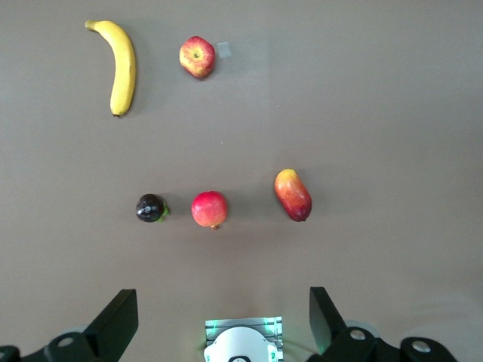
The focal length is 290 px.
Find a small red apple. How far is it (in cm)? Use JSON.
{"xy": [197, 52], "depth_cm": 55.7}
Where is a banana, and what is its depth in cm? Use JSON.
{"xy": [109, 30], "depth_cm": 57.4}
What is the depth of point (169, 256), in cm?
70.7
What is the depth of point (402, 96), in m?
0.632
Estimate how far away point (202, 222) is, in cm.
62.4
